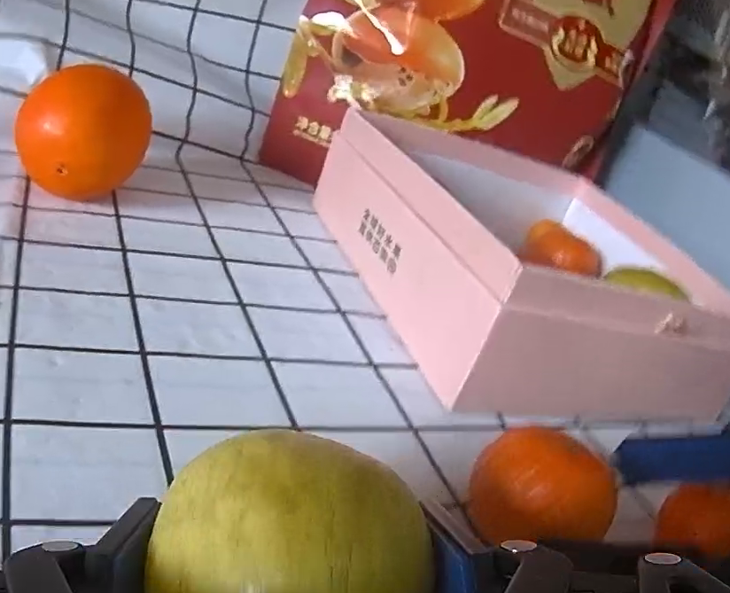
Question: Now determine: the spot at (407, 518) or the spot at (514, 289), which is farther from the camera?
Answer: spot at (514, 289)

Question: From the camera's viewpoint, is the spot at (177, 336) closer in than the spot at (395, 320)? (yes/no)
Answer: yes

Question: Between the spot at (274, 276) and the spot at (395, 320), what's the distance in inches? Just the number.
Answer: 2.4

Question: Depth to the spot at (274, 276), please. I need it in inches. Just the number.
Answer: 12.2

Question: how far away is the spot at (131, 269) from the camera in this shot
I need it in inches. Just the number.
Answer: 10.8

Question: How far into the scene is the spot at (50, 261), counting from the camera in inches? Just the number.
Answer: 10.1

